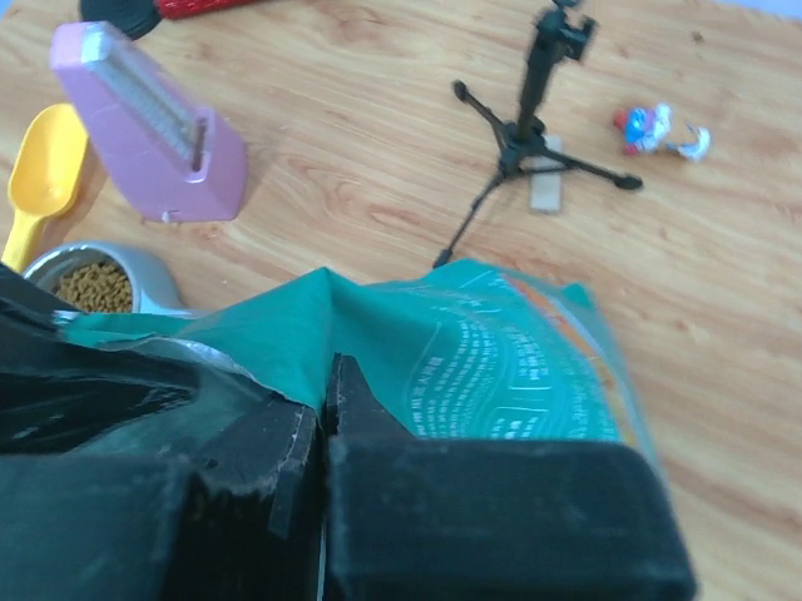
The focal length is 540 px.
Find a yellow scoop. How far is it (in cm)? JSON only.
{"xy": [45, 175], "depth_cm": 55.3}
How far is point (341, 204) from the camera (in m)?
0.524
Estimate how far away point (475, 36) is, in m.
0.558
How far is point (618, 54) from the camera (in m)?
0.528
